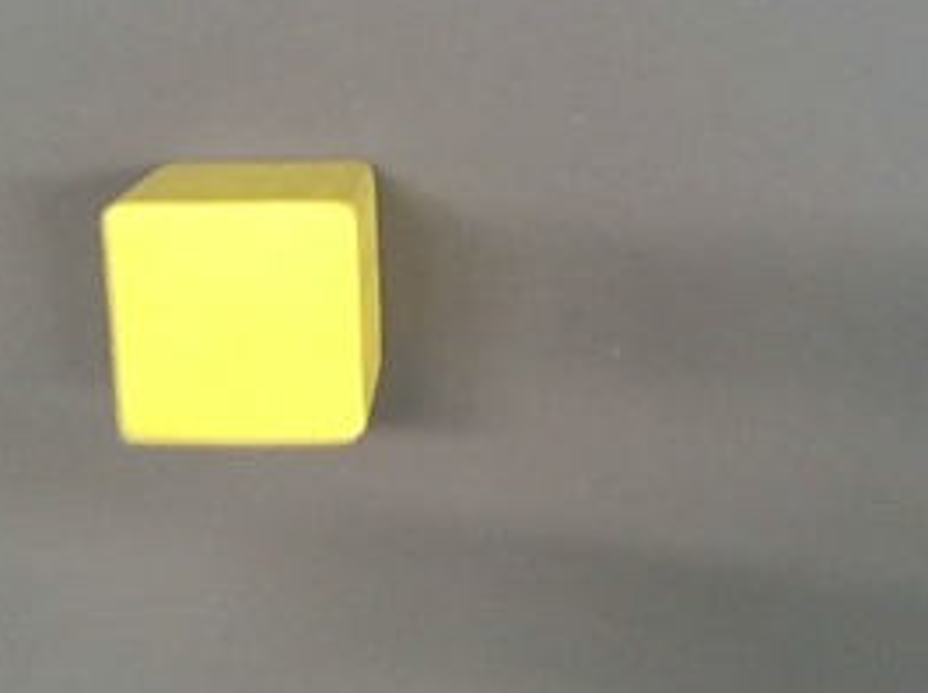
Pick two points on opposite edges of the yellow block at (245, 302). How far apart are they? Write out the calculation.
True size ≈ 5.1 cm
Opposite edges: (110, 302), (376, 302)
Size in pixels = 376 − 110 = 266 px
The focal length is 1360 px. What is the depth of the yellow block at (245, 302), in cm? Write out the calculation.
Depth = focal length × true size ÷ size in pixels = 1360 × 5.1 ÷ 266 = 26.1 cm
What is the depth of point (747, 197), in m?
0.30
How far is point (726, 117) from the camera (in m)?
0.30
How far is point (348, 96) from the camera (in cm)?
30.2
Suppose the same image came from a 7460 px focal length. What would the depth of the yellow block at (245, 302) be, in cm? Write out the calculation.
Depth = focal length × true size ÷ size in pixels = 7460 × 5.1 ÷ 266 = 143.0 cm
